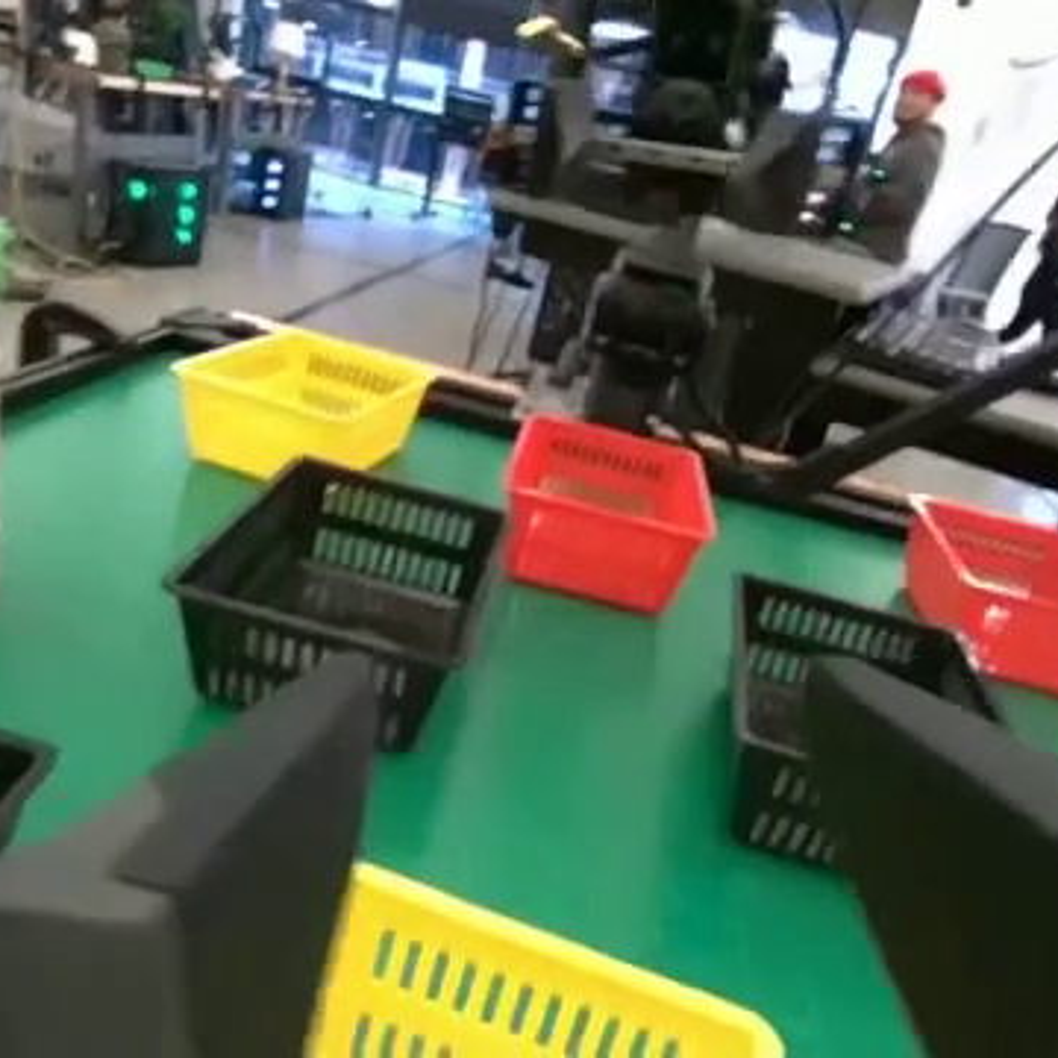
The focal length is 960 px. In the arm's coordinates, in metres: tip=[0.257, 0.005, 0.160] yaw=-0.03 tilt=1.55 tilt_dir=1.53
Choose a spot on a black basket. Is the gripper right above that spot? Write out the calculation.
Black basket: pixel (345, 568)
Where the gripper would land: below the image
Gap right in the image ≈ -0.056 m
Gap up in the image ≈ 0.346 m
Image right, in the arm's axes = (cos(yaw), sin(yaw)) = (cos(-0.03), sin(-0.03)) = (1.000, -0.030)
Image up, in the arm's axes = (-sin(yaw), cos(yaw)) = (0.030, 1.000)
Move = gap right × image right + gap up × image up = -0.056 × (1.000, -0.030) + 0.346 × (0.030, 1.000) = (-0.046, 0.348) m
Target = tip + move = (0.257, 0.005) + (-0.046, 0.348) = (0.211, 0.353) m
Length of the move = √((-0.046)² + 0.348²) = 0.351 m
Lined up (within 0.02 m)? 0.351 ≥ 0.02, so no
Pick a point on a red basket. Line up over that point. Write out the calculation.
Red basket: pixel (624, 545)
Where the gripper would land: below the image
Gap right in the image ≈ 0.082 m
Gap up in the image ≈ 0.372 m
Image right, in the arm's axes = (cos(yaw), sin(yaw)) = (cos(-0.03), sin(-0.03)) = (1.000, -0.030)
Image up, in the arm's axes = (-sin(yaw), cos(yaw)) = (0.030, 1.000)
Move = gap right × image right + gap up × image up = 0.082 × (1.000, -0.030) + 0.372 × (0.030, 1.000) = (0.093, 0.370) m
Target = tip + move = (0.257, 0.005) + (0.093, 0.370) = (0.350, 0.375) m
Length of the move = √(0.093² + 0.370²) = 0.382 m
Lined up already (within 0.02 m)? 0.382 ≥ 0.02, so no
